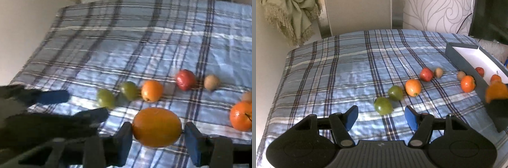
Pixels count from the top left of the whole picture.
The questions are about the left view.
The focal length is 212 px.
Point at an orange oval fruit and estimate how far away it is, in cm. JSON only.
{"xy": [157, 127], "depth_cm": 13.2}
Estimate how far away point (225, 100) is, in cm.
29.3
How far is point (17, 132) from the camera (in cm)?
13.7
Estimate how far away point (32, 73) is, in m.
0.41
